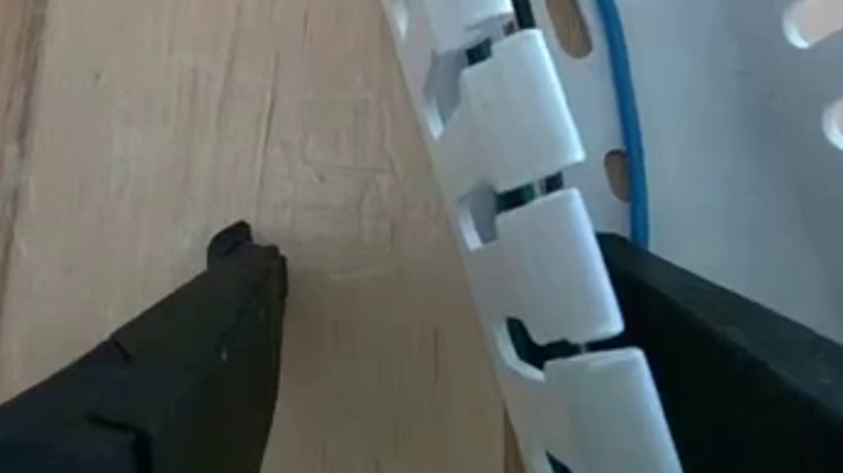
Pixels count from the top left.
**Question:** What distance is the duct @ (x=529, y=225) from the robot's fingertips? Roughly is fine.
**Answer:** approx. 3 cm

